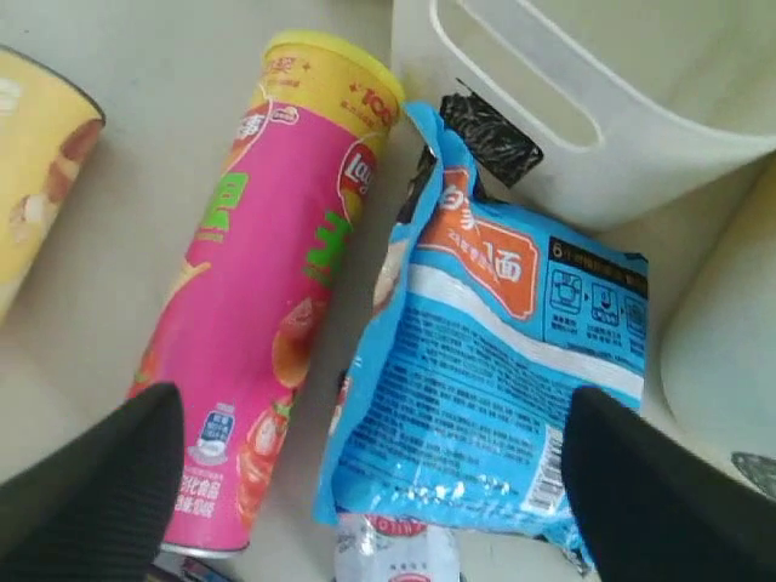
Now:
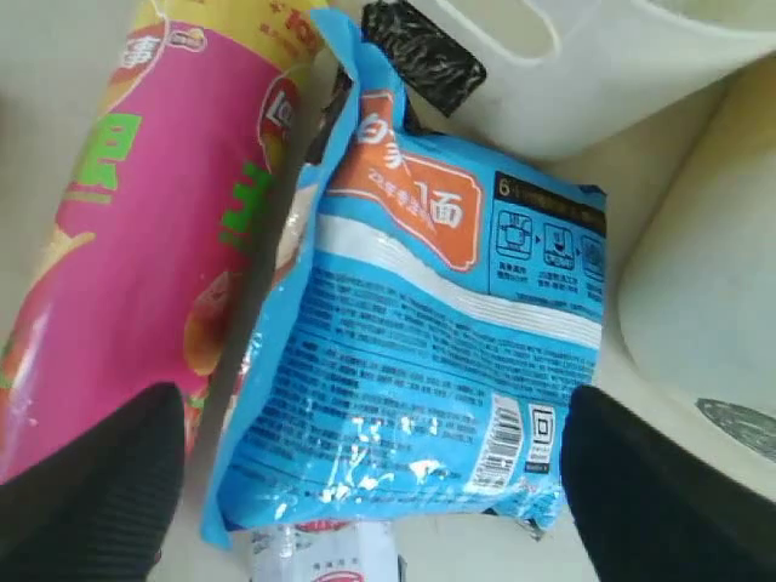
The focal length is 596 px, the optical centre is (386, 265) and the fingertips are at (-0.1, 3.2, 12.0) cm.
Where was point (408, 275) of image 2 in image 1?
[479, 318]
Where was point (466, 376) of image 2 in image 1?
[525, 407]
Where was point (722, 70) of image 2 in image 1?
[731, 166]
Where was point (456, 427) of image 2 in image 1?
[516, 449]
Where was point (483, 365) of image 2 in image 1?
[538, 401]
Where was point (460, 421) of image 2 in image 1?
[519, 445]
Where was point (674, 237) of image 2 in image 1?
[708, 301]
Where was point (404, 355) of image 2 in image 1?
[475, 383]
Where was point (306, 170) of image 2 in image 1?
[397, 227]
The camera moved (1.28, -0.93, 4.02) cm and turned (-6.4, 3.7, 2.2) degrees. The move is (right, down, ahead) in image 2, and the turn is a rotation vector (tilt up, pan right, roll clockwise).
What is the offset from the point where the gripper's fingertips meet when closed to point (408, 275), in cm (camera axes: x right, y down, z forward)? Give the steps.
Same point in image 1: (479, 318)
Lens distortion: small
Corrected for the turn = (479, 318) rotated by (6.4, -3.7, -2.2) degrees = (440, 248)
Disparity in x = 440 − 408 = 32 px
Pixels from centre = 440 − 386 = 54 px
Depth = (focal length × move right − pixels from centre × move ahead) / disparity = (596 × 1.28 − 54 × 4.02) / 32 = (762.88 − 217.08) / 32 = 545.8 / 32 = 17.1 cm
Right of the camera = (x − centre x) × depth / focal length = (408 − 386) × 17.1 / 596 = 0.6 cm
Down from the camera = (y − centre y) × depth / focal length = (275 − 265) × 17.1 / 596 = 0.3 cm
Offset = (right, down, depth) − fingertips = (0.6, 0.3, 17.1) − (-0.1, 3.2, 12.0) = (0.7, -2.9, 5.1) cm
Is that point where the fingertips would close? no
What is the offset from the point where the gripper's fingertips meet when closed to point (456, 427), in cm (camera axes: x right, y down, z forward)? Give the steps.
Same point in image 1: (516, 449)
Lens distortion: small
Corrected for the turn = (516, 449) rotated by (6.4, -3.7, -2.2) degrees = (479, 372)
Disparity in y = 372 − 427 = -55 px
Pixels from centre = 372 − 265 = 107 px
Depth = (focal length × move down − pixels from centre × move ahead) / disparity = (596 × (-0.93) − 107 × 4.02) / (-55) = (-554.28 − 430.14) / (-55) = -984.42 / (-55) = 17.9 cm
Right of the camera = (x − centre x) × depth / focal length = (456 − 386) × 17.9 / 596 = 2.1 cm
Down from the camera = (y − centre y) × depth / focal length = (427 − 265) × 17.9 / 596 = 4.9 cm
Offset = (right, down, depth) − fingertips = (2.1, 4.9, 17.9) − (-0.1, 3.2, 12.0) = (2.2, 1.7, 5.9) cm
Is that point where the fingertips would close? no
